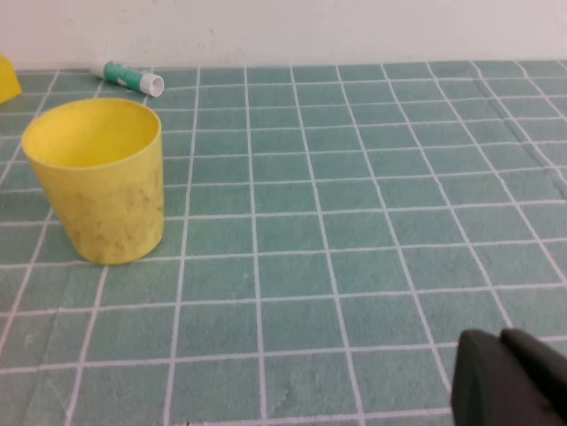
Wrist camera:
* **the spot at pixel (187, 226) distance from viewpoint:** 38.7 centimetres
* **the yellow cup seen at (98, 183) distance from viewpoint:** 29.5 centimetres
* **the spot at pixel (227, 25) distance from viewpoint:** 57.5 centimetres
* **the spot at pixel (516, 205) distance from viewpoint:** 41.7 centimetres
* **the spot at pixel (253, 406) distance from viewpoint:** 27.8 centimetres
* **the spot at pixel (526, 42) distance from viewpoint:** 61.1 centimetres
